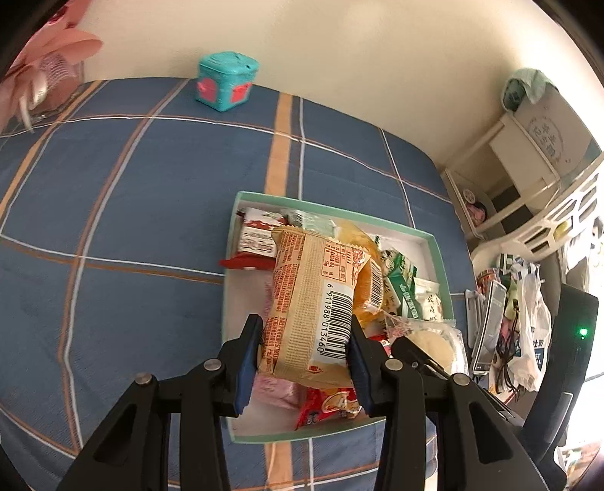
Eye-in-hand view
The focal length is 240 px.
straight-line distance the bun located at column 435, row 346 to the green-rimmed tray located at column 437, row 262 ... 19.0cm
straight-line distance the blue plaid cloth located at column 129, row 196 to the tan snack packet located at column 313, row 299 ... 23.4cm
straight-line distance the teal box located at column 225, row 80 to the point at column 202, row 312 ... 30.7cm
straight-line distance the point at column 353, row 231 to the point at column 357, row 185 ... 13.5cm
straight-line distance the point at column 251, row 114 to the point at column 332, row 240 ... 30.6cm
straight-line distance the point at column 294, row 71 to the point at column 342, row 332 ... 46.2cm
